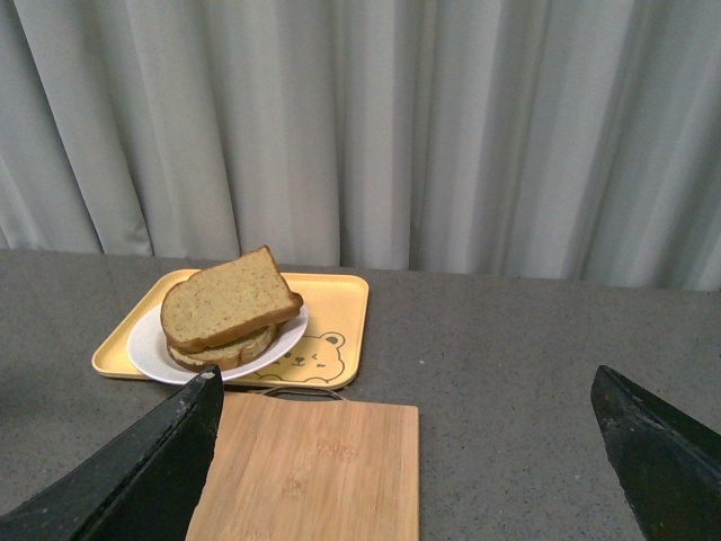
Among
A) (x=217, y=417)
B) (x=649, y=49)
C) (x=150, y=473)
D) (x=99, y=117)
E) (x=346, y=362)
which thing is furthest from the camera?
(x=99, y=117)

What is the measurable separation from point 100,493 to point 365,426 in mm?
383

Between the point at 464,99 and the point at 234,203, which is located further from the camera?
the point at 234,203

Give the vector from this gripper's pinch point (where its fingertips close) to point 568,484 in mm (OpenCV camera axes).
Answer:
(174, 160, 289)

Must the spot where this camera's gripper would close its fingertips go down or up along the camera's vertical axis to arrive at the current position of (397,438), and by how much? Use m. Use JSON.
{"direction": "down", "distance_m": 0.128}

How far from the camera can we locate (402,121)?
60.9cm

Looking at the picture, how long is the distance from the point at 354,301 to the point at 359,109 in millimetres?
264

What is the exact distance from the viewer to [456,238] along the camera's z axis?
69.9 centimetres

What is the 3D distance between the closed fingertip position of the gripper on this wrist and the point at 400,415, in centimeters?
35.8

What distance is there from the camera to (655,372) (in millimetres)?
512

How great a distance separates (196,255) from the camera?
741mm

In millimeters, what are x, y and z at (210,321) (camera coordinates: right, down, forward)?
(-160, 49, 476)

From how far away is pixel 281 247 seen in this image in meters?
0.72

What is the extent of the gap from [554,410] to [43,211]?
0.80 metres

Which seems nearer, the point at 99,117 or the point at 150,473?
the point at 150,473

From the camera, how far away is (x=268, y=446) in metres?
0.41

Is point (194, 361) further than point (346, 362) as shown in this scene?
No

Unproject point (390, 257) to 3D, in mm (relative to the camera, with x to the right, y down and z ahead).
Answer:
(46, -29, 712)

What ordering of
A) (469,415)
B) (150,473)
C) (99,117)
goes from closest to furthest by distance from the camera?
(150,473) < (469,415) < (99,117)

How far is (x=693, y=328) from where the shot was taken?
1.908 ft

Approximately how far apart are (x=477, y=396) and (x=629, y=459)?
411 millimetres

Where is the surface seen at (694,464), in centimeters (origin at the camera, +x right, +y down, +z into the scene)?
(5.4, 3.1, 7.2)

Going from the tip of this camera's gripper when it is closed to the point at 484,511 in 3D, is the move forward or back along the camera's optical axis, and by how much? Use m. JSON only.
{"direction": "forward", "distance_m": 0.268}

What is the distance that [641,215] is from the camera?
2.098 ft

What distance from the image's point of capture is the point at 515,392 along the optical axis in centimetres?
48.4

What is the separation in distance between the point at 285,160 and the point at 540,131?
0.36m

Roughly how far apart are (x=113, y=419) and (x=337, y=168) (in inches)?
16.98
